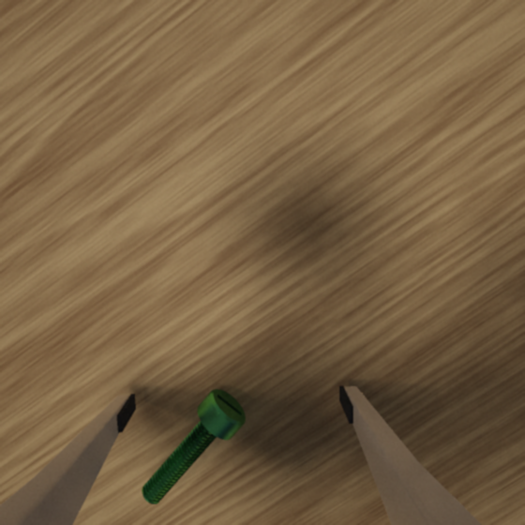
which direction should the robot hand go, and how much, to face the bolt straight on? I'd say 0.9 cm to the left and 0.6 cm down.
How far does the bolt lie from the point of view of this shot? Approximately 15.0 cm.
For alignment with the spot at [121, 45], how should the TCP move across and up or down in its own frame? I'd say 4.4 cm to the left and 13.9 cm up.
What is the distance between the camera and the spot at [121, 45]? Depth: 14.9 cm.
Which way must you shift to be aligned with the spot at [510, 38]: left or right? Right.
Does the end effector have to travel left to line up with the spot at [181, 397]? Yes
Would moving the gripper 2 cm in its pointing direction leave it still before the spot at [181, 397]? No
